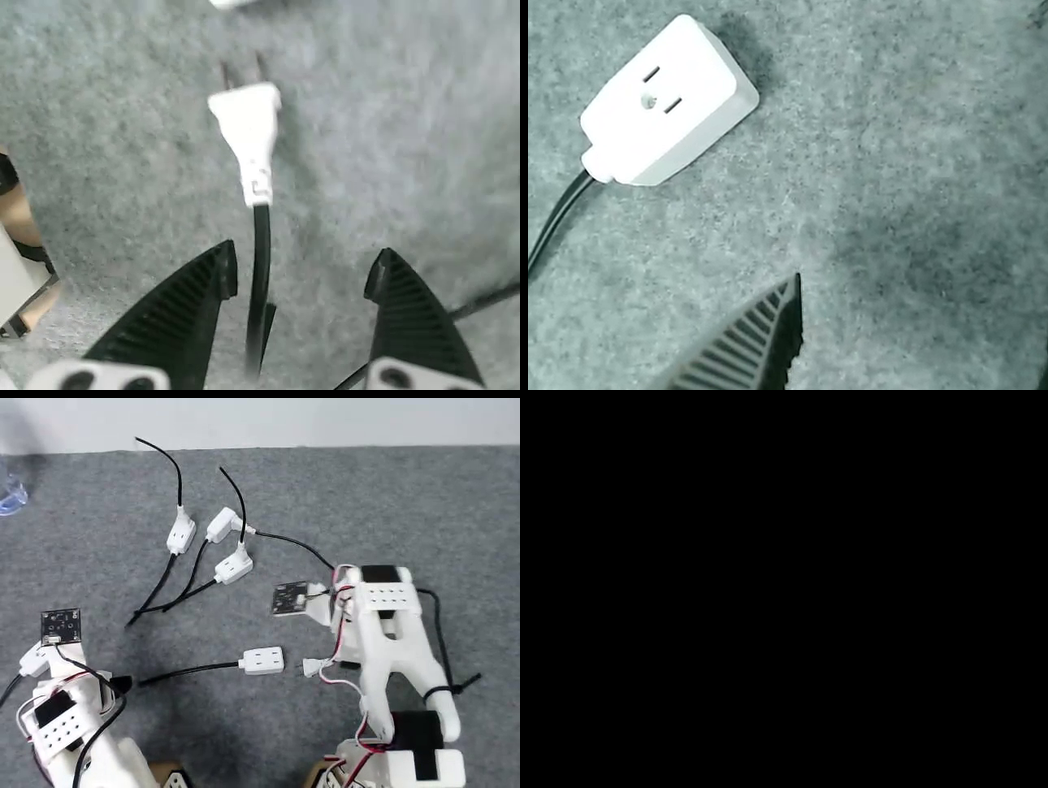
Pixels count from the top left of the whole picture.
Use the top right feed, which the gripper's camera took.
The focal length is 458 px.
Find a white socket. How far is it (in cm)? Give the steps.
Location: (665, 98)
Opposite edges: (587, 171), (728, 53)
Span in the image = sqrt((728 - 587)**2 + (171 - 53)**2) = 184 px
Actual span ~ 4.8 cm
Depth = focal length * actual span / span in the image = 458 * 4.8 / 184 = 11.9 cm
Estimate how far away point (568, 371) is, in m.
0.14
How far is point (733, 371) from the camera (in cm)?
8.1
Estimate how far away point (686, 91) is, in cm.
10.8
